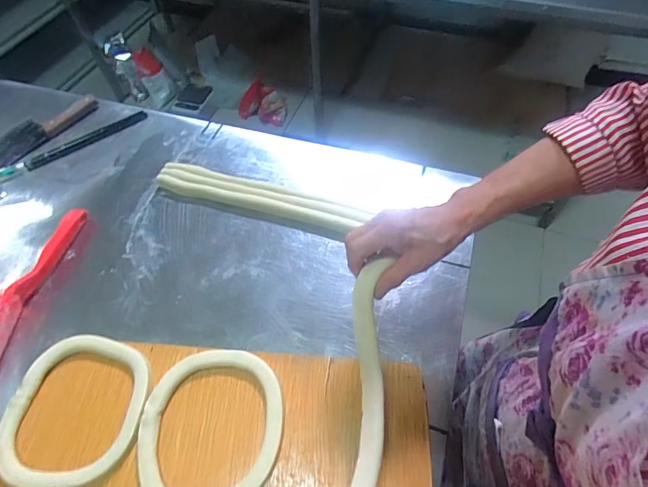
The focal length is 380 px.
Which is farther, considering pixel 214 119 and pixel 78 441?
pixel 214 119

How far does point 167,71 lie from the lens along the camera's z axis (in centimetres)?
188.2

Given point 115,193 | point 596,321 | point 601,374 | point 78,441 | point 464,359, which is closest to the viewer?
point 601,374

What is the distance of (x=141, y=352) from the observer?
20.11 inches

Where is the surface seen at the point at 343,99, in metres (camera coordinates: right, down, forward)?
(0.088, -0.660, 1.762)

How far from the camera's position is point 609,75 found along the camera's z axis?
201.8 cm

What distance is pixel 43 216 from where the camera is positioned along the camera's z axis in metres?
0.662

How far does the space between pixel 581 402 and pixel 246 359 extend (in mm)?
379

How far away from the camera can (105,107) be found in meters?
0.808

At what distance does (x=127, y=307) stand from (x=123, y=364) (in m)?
0.088

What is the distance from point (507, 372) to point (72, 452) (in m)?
0.508

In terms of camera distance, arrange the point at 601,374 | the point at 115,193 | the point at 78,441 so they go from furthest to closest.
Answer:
the point at 115,193 → the point at 78,441 → the point at 601,374

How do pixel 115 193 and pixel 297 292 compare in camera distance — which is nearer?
pixel 297 292

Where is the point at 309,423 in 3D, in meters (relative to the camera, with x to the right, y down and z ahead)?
(-0.017, 0.214, 0.456)

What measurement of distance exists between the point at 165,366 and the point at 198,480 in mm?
144

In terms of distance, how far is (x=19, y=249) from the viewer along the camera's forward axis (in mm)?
623

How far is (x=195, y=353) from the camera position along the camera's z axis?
0.501 m

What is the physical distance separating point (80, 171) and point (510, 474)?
80.3 cm

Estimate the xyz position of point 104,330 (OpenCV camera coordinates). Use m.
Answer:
(-0.309, 0.122, 0.539)

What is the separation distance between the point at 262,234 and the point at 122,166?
0.325 metres

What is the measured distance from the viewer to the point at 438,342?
0.507 m

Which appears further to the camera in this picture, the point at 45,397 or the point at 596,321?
the point at 45,397

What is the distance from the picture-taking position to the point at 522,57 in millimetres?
1767
